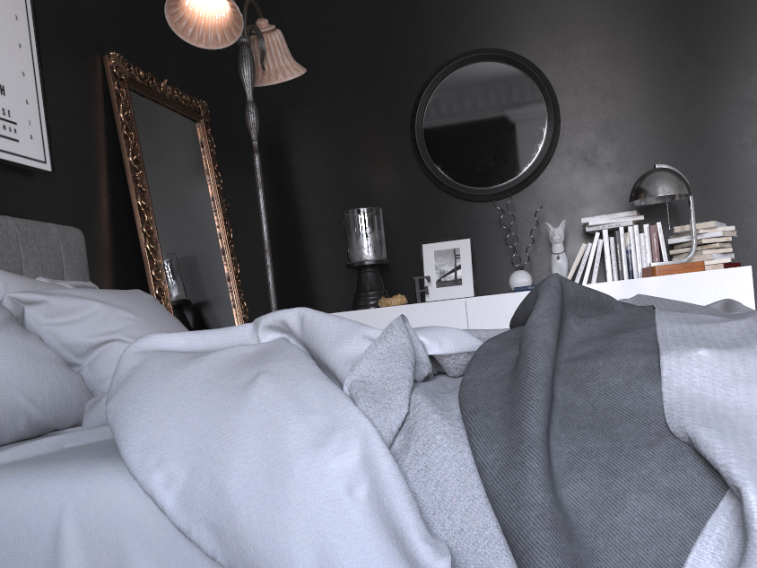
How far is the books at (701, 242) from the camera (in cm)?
445.5
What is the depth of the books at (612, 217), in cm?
458.5
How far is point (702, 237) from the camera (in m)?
4.443
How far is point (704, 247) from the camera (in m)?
4.454
